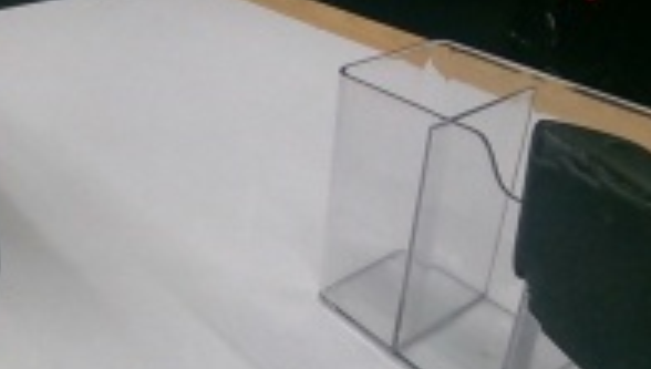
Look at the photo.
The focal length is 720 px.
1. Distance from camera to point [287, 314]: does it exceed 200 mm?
Yes
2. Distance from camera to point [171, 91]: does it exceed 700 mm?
No
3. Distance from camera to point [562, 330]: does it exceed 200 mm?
No
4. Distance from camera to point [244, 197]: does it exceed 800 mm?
No
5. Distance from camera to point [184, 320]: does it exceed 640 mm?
No
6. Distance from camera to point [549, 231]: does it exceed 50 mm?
Yes
